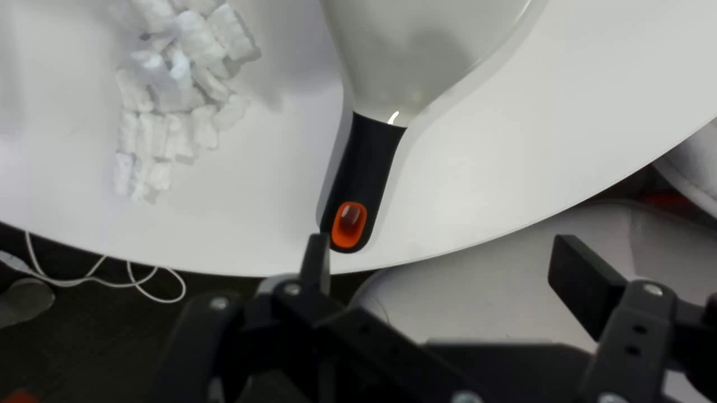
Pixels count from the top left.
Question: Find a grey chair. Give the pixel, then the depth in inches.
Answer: 482,296, 26.9 in

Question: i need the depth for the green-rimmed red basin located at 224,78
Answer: I'd need a view that shows the green-rimmed red basin, and this one doesn't.

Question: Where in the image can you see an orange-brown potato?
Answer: I don't see an orange-brown potato.

